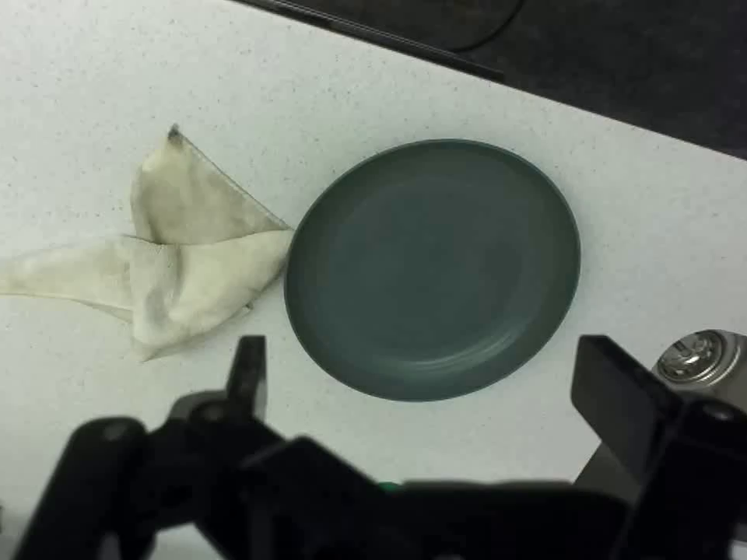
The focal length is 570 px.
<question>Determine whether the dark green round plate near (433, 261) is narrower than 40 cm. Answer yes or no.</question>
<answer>Yes</answer>
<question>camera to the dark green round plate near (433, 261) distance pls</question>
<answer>50.9 cm</answer>
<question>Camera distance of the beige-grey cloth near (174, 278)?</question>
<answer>48.5 cm</answer>
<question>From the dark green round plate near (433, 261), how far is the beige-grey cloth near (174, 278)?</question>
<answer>22.7 cm</answer>
